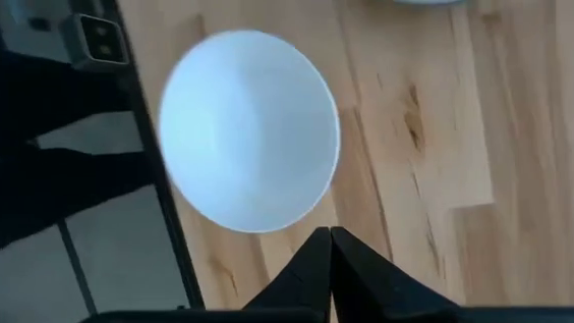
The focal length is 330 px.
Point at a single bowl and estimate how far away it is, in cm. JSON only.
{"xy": [249, 128], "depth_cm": 30.8}
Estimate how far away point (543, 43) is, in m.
0.24
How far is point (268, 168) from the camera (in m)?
0.31
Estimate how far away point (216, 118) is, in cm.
31.0
